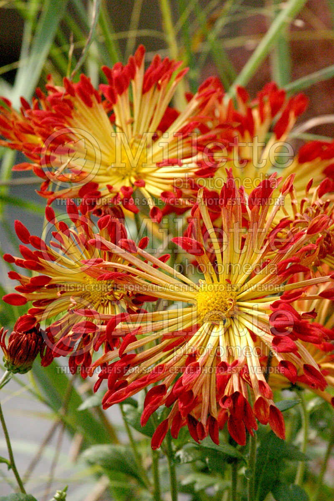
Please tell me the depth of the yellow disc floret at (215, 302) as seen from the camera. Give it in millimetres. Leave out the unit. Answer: 240
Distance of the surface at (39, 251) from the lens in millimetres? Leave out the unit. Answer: 240
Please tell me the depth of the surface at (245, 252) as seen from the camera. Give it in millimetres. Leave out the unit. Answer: 240
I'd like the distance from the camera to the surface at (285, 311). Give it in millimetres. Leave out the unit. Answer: 217
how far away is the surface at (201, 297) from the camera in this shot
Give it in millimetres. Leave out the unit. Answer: 241
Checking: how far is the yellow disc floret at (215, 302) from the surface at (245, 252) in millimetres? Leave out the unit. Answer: 19
